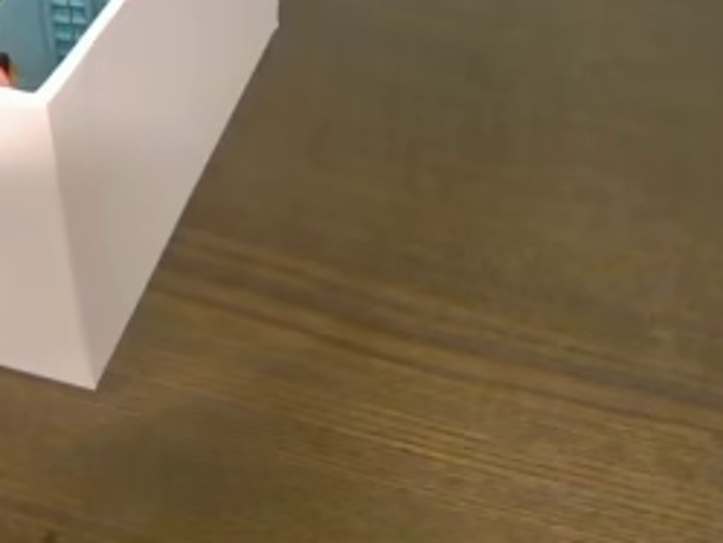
what is distance between the spot at pixel 259,256 and the spot at pixel 527,396
(in cm) Leave out the unit.
Answer: 9.4
What distance separates the spot at pixel 370,123 from the camera, in cm? Leave out the unit.
Answer: 35.1
The spot at pixel 672,468 from the spot at pixel 62,370, distance, in cm? Leave out the unit.
Answer: 17.1
What's the camera's distance to the spot at pixel 62,370, in cm? Leave out the unit.
Answer: 25.8
How far off is the spot at pixel 259,256 from whoever took this picture, in cm? Leave out the unit.
Answer: 30.2
how far away is the spot at pixel 317,204 from the camera in this shot
(in cm) Leave out the unit.
Answer: 32.0
What's the straight distance from the spot at pixel 370,123 over to the spot at pixel 361,370, in cm? Leave out the unit.
Answer: 11.2
